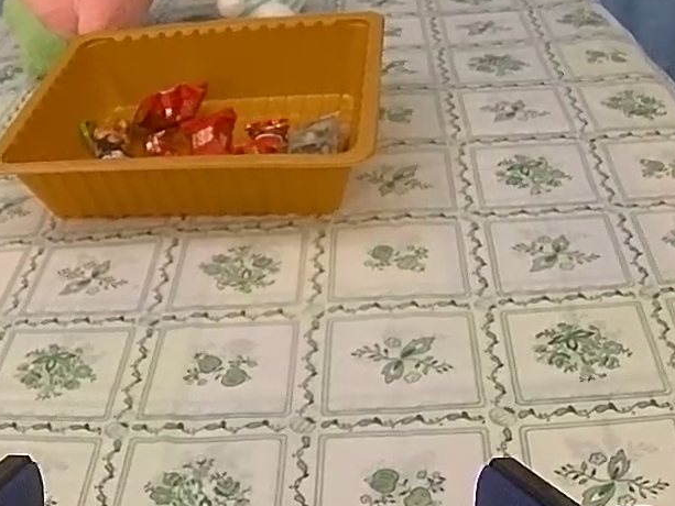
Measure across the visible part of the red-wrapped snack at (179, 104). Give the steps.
True size ≈ 6.0 cm
Edges: (135, 120), (205, 96)
Size in the image = √((205 - 135)² + (120 - 96)²) = 74 px
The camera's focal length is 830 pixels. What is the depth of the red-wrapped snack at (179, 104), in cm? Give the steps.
Depth = focal length · true size / size in the image = 830 · 6.0 / 74 = 67.3 cm
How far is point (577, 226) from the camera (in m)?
0.506
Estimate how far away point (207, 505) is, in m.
0.385
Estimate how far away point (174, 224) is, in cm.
57.1
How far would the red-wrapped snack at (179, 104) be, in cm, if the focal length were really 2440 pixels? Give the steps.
Depth = focal length · true size / size in the image = 2440 · 6.0 / 74 = 197.8 cm
